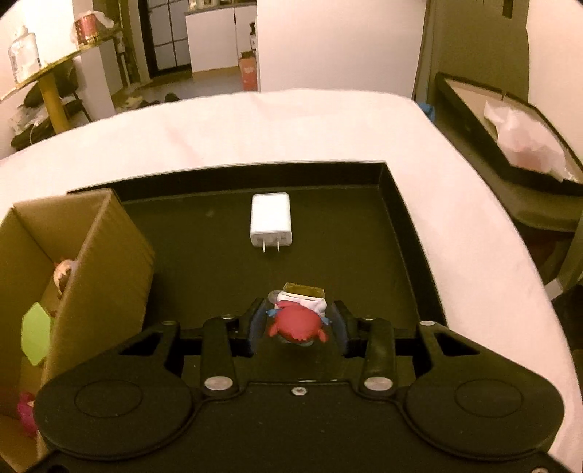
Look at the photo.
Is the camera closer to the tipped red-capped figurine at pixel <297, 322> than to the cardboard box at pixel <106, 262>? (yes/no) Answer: Yes
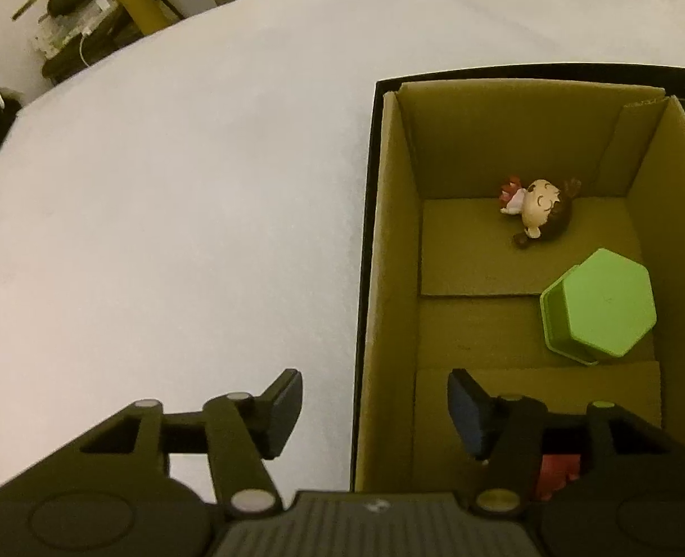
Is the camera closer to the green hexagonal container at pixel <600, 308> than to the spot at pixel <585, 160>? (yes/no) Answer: Yes
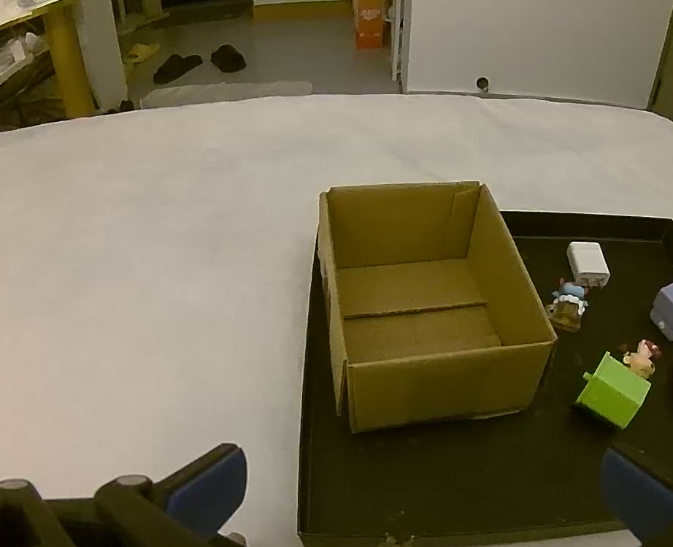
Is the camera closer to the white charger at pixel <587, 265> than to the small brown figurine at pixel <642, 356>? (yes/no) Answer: No
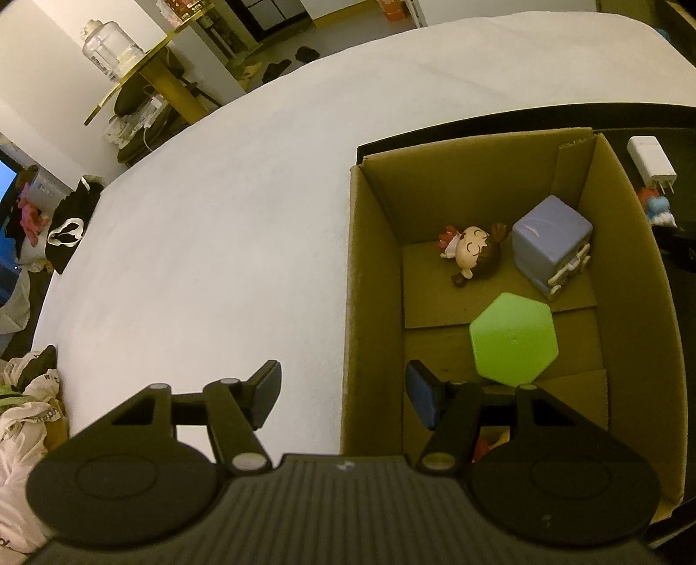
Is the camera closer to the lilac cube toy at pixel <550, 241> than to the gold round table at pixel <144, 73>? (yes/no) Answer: Yes
